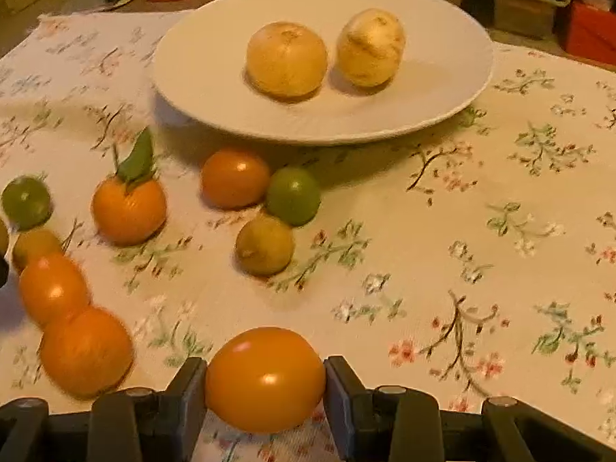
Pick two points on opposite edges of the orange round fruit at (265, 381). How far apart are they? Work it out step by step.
Real span ≈ 3.0 cm
Opposite edges: (265, 326), (265, 434)
Span in pixels = 434 - 326 = 108 px
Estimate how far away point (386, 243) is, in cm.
22.5
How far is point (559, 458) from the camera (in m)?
0.071
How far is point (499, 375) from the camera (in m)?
0.178
